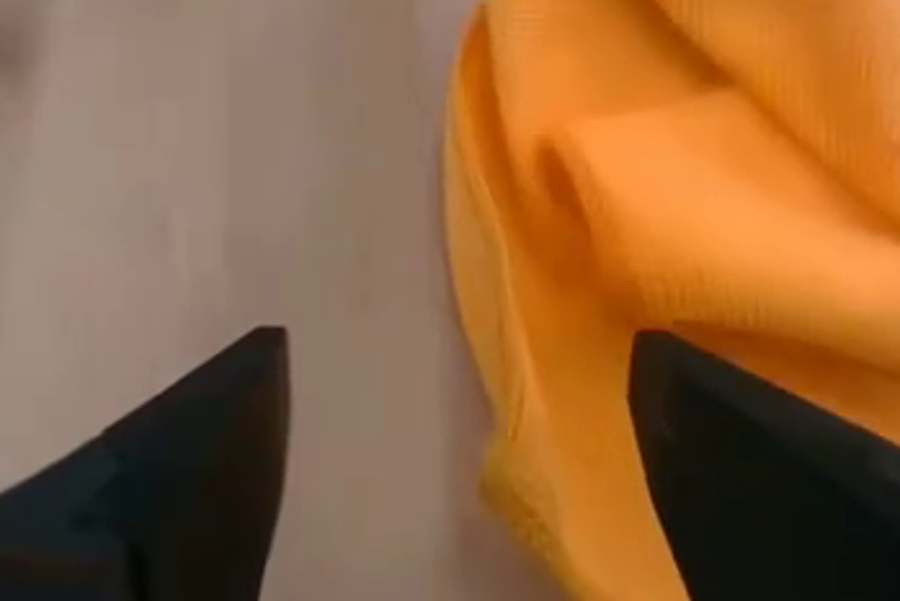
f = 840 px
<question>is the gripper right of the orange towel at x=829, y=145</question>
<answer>nope</answer>
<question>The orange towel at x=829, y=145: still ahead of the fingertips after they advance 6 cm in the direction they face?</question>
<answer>yep</answer>
